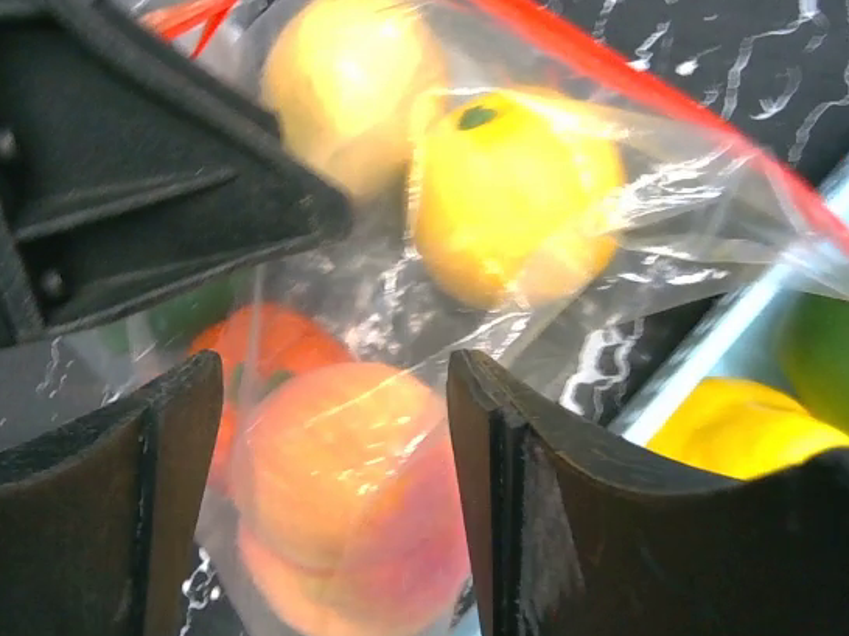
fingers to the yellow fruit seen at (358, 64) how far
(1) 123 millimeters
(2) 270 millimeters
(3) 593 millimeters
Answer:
(1) 123 millimeters
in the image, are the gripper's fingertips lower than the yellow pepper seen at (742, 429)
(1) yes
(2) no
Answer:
(2) no
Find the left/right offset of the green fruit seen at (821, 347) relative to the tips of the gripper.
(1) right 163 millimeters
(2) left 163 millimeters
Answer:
(1) right 163 millimeters
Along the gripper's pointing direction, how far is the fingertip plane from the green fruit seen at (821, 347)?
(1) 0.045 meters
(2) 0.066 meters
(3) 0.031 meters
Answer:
(3) 0.031 meters
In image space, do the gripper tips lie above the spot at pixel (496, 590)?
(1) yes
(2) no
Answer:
(1) yes
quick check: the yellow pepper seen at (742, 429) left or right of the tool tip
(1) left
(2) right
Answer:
(2) right
